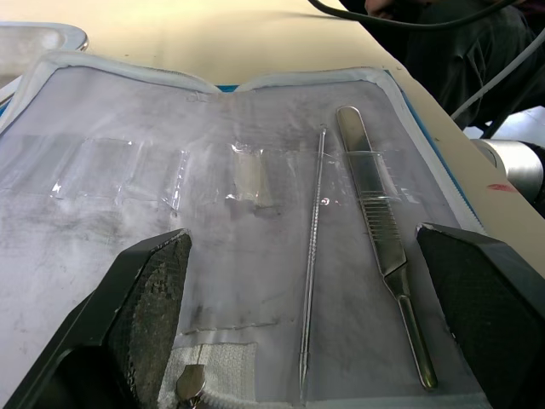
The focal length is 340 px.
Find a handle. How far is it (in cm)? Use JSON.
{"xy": [428, 379], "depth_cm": 7.3}
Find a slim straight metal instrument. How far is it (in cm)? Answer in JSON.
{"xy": [390, 256], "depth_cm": 9.6}
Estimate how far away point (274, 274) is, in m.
0.093
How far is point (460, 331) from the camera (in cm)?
7.6
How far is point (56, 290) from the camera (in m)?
0.088
